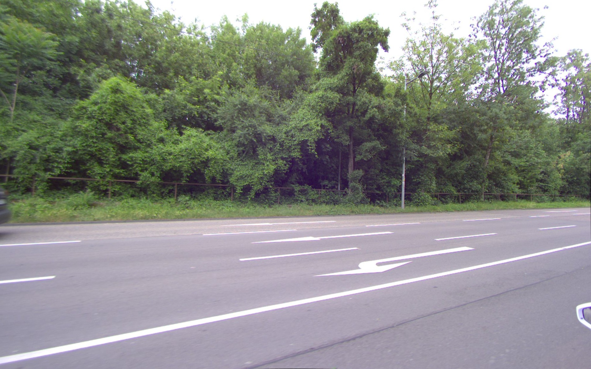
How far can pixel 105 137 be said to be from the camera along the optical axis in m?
12.2

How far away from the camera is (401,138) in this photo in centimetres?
1728

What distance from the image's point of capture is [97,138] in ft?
39.3

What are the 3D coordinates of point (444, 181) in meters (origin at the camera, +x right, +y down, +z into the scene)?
(10.86, -0.34, 22.48)

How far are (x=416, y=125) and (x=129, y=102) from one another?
55.3 ft

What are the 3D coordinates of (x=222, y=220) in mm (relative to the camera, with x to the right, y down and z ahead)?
(-2819, 1233, 11365)

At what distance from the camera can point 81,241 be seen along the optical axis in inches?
280

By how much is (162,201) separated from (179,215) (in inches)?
57.3

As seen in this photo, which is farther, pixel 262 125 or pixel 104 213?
pixel 262 125

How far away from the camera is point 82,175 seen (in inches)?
475

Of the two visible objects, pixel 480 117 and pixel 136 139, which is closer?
pixel 136 139

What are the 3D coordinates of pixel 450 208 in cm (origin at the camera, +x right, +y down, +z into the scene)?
(975, 135, 1932)

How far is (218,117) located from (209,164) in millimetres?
5114

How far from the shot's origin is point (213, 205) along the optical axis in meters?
13.6

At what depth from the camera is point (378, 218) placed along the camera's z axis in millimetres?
13192

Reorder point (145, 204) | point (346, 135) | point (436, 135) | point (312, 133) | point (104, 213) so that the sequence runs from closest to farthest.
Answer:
point (104, 213)
point (145, 204)
point (312, 133)
point (346, 135)
point (436, 135)

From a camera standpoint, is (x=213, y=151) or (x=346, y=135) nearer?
(x=213, y=151)

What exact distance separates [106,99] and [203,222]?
633cm

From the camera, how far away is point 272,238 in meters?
8.23

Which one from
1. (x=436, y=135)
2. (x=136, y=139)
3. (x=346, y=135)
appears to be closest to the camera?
(x=136, y=139)

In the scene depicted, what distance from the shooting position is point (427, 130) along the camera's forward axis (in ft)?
67.2

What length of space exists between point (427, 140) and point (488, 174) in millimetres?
12185

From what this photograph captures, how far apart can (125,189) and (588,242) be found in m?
16.3
